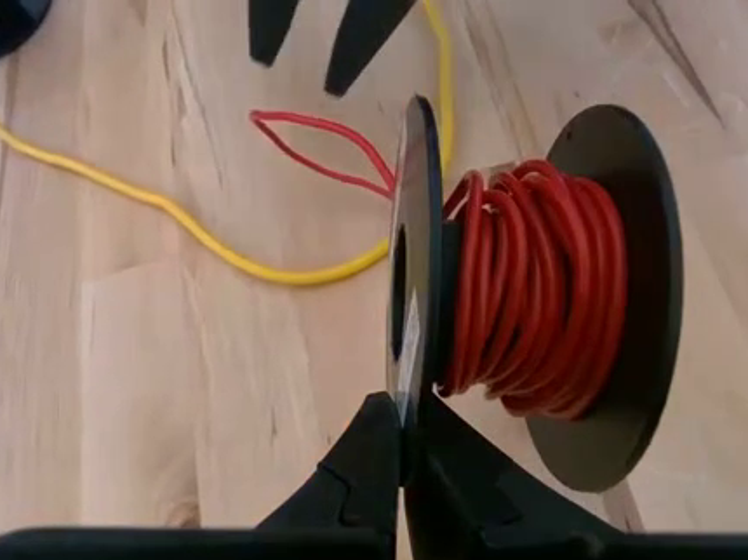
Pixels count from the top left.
Question: how far do the fingers have to go forward to get to the small black reel located at (20, 25)
Tell me briefly.
Answer: 226 mm more.

Question: Does reaching the round black reel located at (592, 449) mean moving the hand left or right? Answer in a sentence.
Answer: For the round black reel located at (592, 449), it's right.

Question: With depth held fixed, what translation aligns the gripper with the small black reel located at (20, 25)? Answer in a sentence.
Answer: That's 182 mm to the left and 100 mm up.

